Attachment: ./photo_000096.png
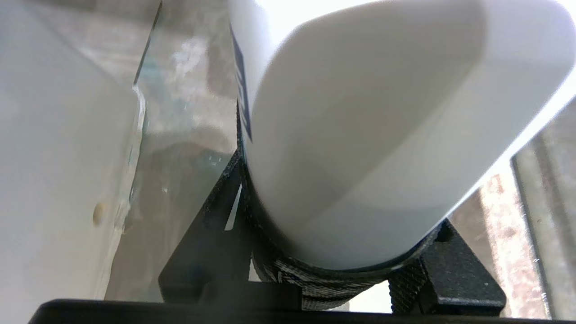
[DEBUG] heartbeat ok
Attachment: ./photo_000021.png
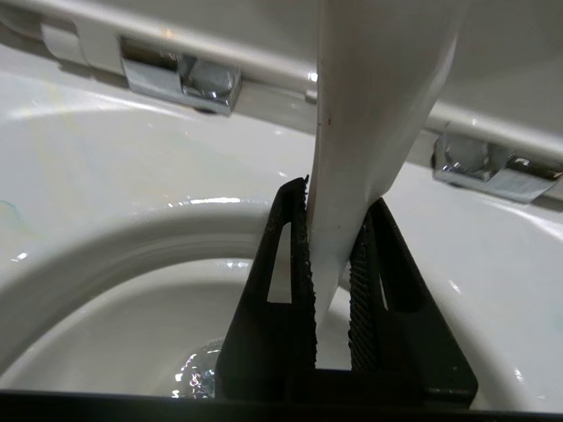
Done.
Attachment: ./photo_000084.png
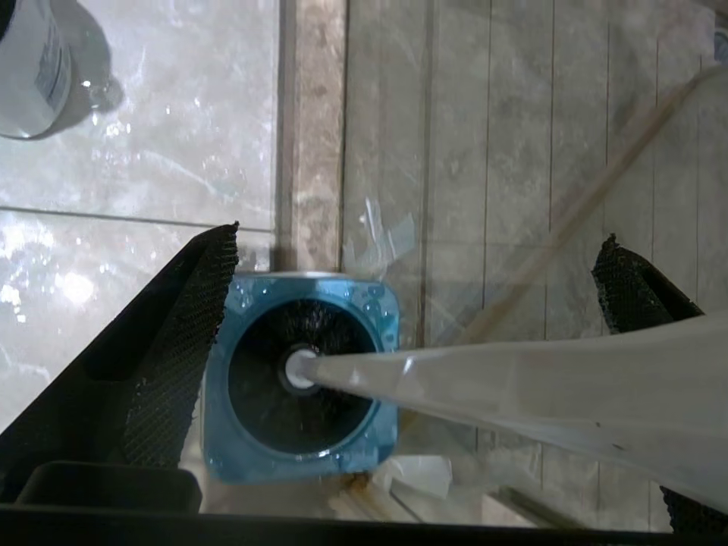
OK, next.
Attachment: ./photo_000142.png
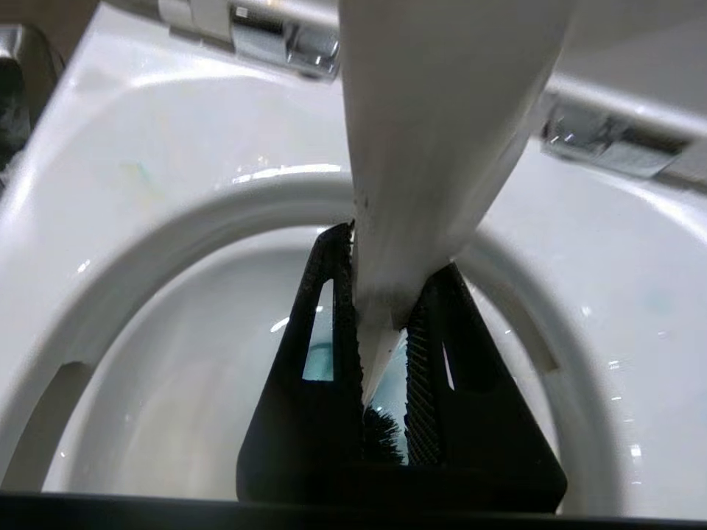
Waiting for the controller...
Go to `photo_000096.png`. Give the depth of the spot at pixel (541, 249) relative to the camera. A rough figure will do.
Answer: 0.25 meters
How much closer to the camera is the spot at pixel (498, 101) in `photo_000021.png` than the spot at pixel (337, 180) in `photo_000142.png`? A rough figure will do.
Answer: 0.09 meters
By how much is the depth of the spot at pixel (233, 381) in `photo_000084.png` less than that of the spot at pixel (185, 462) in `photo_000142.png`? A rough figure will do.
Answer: 0.10 meters
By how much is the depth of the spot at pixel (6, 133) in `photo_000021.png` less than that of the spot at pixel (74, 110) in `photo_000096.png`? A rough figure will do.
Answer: 0.07 meters
